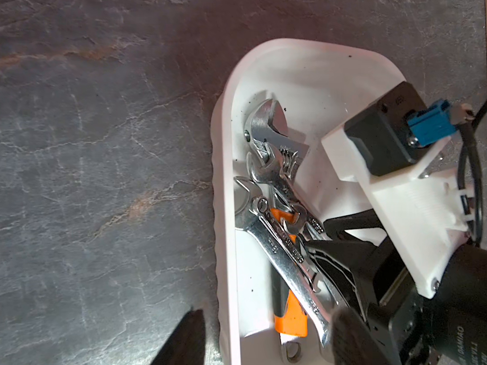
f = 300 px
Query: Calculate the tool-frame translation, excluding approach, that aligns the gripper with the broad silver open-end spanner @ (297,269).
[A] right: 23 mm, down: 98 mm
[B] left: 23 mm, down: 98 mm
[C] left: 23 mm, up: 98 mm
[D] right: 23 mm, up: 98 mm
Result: A
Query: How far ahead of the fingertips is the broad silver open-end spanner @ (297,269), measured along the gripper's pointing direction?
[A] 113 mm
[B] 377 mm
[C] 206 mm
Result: A
